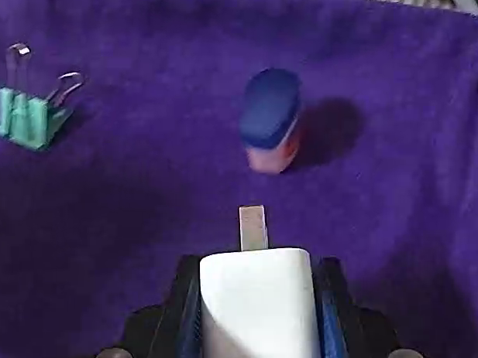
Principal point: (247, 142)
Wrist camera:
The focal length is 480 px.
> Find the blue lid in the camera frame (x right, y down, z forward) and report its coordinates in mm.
(5, -22, 187)
